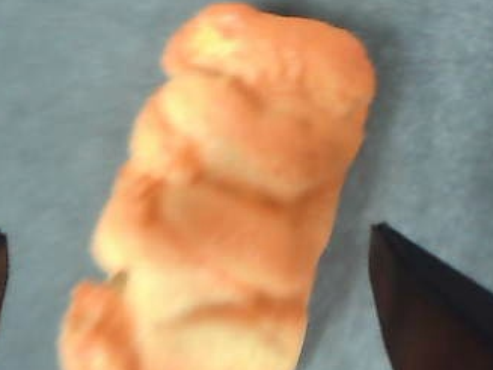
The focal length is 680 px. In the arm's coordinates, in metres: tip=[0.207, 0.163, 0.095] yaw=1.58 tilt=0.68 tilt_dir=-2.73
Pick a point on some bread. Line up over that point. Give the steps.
Bread: pixel (220, 225)
Spot straight below the gripper: (237, 251)
Error right in the image ≈ -0.005 m
Error up in the image ≈ 0.005 m
Image right, in the arm's axes = (cos(yaw), sin(yaw)) = (cos(1.58), sin(1.58)) = (-0.009, 1.000)
Image up, in the arm's axes = (-sin(yaw), cos(yaw)) = (-1.000, -0.009)
Move = error right × image right + error up × image up = -0.005 × (-0.009, 1.000) + 0.005 × (-1.000, -0.009) = (-0.005, -0.005) m
Goal = tip + move = (0.207, 0.163) + (-0.005, -0.005) = (0.202, 0.158) m
Distance to move = √((-0.005)² + (-0.005)²) = 0.007 m
Lined up before the move (within 0.02 m)? 0.007 < 0.02, so yes
